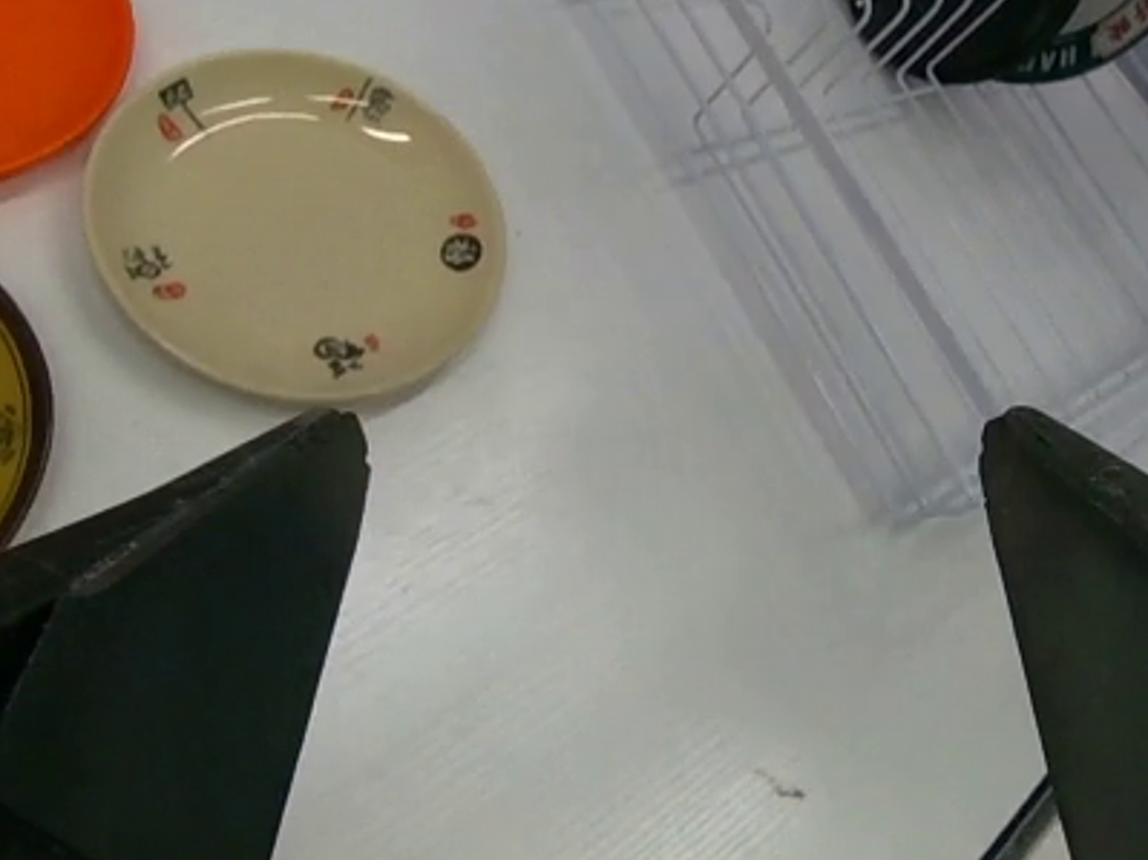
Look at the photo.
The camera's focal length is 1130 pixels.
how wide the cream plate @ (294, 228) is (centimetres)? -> 14.9
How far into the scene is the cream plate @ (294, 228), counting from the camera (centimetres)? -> 42.7
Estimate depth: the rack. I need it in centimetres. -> 66.7
